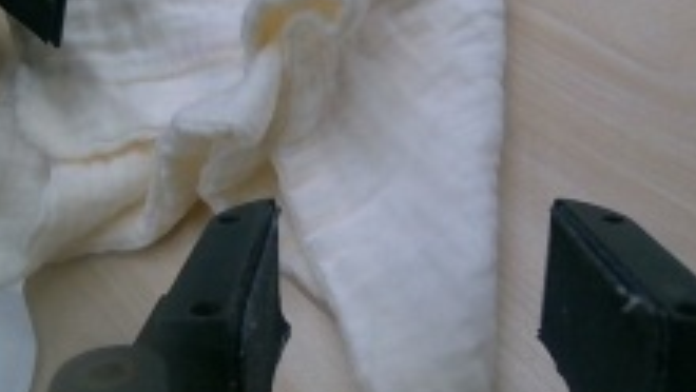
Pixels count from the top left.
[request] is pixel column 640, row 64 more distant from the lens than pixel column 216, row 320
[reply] yes
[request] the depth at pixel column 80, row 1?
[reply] 22.4 centimeters
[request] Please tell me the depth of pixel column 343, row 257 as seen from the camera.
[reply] 16.5 centimeters
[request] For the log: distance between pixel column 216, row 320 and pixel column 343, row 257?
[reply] 9.5 centimeters
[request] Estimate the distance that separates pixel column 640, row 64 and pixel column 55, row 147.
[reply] 16.7 centimeters
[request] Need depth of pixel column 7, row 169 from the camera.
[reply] 20.8 centimeters
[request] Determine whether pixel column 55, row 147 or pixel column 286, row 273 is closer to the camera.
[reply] pixel column 286, row 273
